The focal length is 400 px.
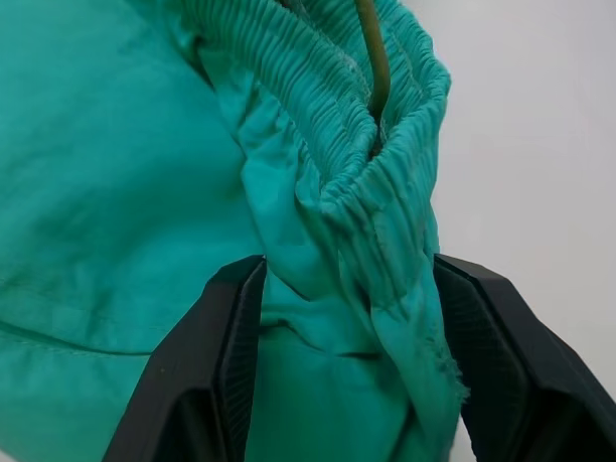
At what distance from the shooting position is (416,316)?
74mm

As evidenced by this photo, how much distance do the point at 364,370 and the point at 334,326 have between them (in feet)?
0.040

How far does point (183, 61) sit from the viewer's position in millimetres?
113

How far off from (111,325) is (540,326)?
93mm

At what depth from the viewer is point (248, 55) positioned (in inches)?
4.04

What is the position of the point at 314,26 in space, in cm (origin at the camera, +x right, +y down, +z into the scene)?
(0.2, -5.3, 10.2)

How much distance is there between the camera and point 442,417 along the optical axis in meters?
0.073

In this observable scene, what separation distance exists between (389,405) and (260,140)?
0.233 feet

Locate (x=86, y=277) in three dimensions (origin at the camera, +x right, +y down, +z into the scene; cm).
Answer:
(-5.4, 1.1, 9.6)

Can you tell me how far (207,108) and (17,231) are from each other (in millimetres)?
57

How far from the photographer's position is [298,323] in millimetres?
101

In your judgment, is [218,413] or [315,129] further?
[315,129]

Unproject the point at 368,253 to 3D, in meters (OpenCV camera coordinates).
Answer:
(0.011, 0.004, 0.074)

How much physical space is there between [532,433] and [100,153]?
110 millimetres

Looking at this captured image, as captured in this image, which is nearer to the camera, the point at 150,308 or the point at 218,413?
the point at 218,413

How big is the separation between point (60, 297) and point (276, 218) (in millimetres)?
55

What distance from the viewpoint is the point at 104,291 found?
0.097m

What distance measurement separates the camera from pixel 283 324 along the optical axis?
103 mm

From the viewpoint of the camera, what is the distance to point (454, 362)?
7.5 centimetres

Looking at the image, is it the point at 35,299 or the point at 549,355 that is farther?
the point at 35,299

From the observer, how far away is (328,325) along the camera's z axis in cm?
9.7
